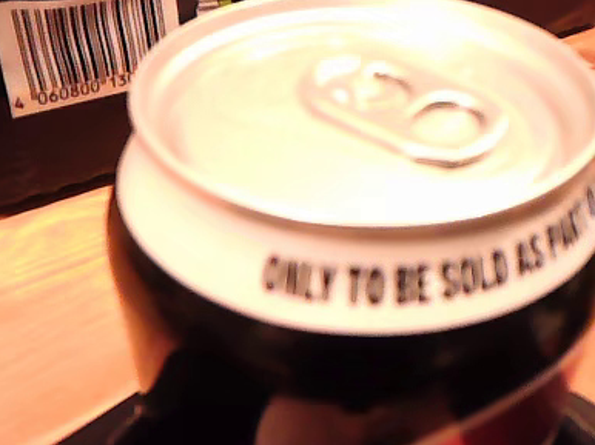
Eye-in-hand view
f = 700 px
Tell me the depth offset from the surface at (247, 13) to the surface at (193, 16).
A) 31.8 centimeters
B) 69.2 centimeters
C) 14.7 centimeters
Answer: C)
Judging from the image, how far is the surface at (193, 16) from the surface at (33, 145)?
A) 6.8 centimeters
B) 3.5 centimeters
Answer: A)
Depth of the surface at (387, 384) from the viewer?
A) 6.4 centimeters
B) 3.7 centimeters
Answer: A)
